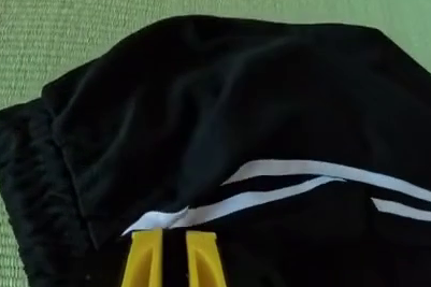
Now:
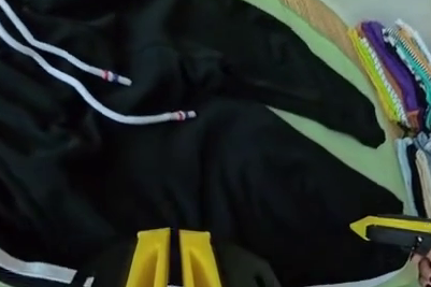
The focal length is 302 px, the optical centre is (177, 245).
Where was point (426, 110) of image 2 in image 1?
out of view
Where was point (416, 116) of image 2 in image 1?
out of view
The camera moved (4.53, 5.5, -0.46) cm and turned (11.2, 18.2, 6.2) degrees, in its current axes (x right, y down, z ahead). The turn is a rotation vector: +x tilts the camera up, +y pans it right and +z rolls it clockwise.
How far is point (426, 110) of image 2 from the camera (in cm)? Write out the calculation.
In image 1: out of view, so can't triangulate
Depth by eye ≈ 65.9 cm
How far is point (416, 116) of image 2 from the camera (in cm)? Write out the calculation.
In image 1: out of view, so can't triangulate
Depth by eye ≈ 69.1 cm
